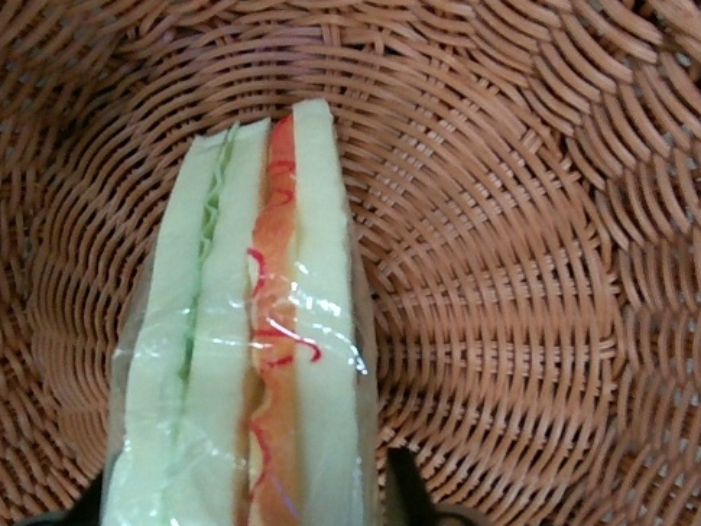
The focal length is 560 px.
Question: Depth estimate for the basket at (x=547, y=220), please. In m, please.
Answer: Approx. 0.178 m.

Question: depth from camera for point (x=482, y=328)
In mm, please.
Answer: Approx. 188 mm.

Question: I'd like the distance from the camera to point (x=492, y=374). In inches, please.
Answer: Approx. 7.5 in.

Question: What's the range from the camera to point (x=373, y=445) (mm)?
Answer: Approx. 125 mm.

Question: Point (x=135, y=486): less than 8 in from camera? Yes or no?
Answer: Yes.

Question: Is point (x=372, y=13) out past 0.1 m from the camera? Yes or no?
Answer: Yes.

